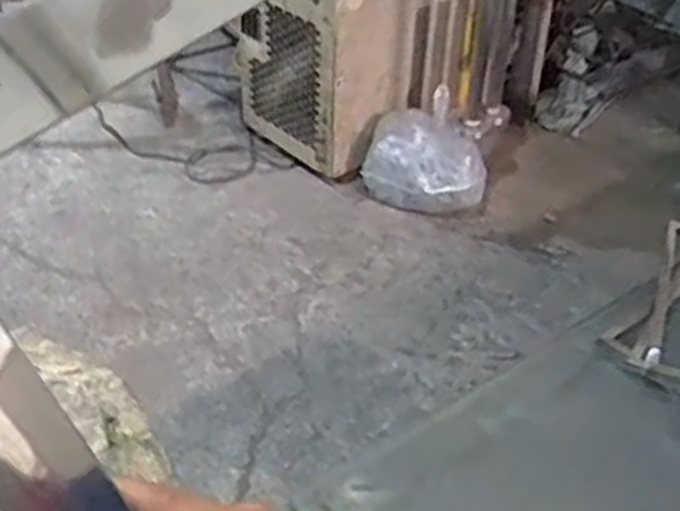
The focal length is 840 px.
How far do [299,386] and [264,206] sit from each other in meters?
0.530

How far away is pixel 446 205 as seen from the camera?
1797 millimetres

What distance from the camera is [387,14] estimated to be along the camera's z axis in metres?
1.728

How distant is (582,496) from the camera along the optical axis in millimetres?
1005

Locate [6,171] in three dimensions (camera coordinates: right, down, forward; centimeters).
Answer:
(-77.2, -19.3, 190.9)

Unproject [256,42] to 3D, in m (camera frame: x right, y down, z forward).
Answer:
(-0.186, -0.467, 1.880)

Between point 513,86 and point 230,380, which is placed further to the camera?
point 513,86

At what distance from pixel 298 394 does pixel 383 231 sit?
1.719ft

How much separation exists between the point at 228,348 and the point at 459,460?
588 mm

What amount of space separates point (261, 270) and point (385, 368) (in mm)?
347

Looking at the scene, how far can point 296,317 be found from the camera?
156.5 cm

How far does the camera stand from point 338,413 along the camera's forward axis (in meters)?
1.364

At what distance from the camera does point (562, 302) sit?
1.621 m

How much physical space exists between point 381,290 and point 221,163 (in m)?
0.573

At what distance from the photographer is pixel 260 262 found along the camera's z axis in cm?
167.2

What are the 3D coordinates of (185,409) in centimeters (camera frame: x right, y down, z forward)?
(-25.8, 25.6, 136.7)

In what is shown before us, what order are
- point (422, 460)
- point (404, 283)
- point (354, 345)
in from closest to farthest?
point (422, 460)
point (354, 345)
point (404, 283)

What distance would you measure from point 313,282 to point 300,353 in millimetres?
206

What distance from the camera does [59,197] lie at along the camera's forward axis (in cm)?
184.6

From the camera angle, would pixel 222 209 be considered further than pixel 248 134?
No

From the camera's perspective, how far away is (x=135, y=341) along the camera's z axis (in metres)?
1.486

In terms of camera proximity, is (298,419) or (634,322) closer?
(634,322)

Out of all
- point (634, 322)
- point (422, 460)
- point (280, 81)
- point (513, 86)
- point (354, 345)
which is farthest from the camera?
point (513, 86)
